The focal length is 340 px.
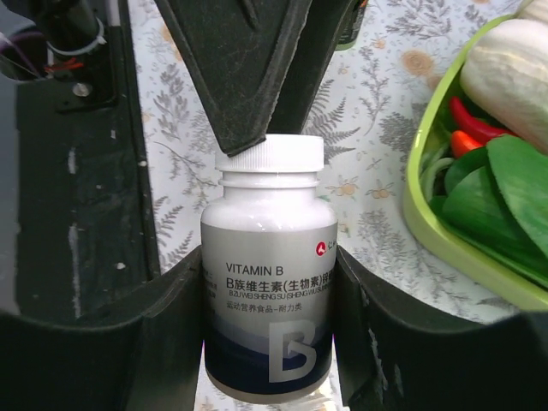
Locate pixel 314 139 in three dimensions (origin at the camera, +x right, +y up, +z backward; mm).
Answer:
(13, 23, -113)

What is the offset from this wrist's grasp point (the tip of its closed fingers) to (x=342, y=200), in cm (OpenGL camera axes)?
(7.0, 2.8, -19.2)

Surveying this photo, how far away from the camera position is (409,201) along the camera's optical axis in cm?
28.2

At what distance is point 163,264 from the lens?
31.5cm

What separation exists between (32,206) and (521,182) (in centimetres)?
41.9

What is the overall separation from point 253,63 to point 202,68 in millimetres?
16

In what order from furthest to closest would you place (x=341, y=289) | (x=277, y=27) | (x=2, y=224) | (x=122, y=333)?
(x=2, y=224)
(x=341, y=289)
(x=277, y=27)
(x=122, y=333)

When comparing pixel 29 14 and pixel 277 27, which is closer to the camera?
pixel 277 27

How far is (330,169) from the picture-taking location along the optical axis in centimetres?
35.4

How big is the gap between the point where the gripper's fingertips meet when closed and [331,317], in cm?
4.1

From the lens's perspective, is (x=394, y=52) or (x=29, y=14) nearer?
(x=29, y=14)

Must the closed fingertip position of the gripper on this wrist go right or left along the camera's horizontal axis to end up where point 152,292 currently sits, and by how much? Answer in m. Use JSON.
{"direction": "left", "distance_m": 0.032}

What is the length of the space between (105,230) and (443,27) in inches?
18.75

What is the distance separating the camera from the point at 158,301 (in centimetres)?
8.5

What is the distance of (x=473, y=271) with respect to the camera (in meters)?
0.278

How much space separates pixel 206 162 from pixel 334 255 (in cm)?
26.1

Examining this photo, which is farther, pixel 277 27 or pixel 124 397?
pixel 277 27

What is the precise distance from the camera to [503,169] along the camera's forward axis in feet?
0.703

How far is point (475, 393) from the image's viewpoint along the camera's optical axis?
0.047 metres

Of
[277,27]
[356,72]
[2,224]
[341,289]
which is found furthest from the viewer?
[356,72]

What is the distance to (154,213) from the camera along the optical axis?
0.335 meters

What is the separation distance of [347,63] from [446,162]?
0.609 ft

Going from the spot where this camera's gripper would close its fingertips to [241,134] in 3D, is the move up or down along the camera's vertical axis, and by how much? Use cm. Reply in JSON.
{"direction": "up", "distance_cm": 4.1}

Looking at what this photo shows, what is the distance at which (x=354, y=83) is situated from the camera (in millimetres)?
397

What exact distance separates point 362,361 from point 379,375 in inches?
0.63

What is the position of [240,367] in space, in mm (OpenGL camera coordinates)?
(-11, -52, -109)

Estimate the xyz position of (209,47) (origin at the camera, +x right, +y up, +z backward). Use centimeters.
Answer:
(-1.9, 4.8, -9.9)
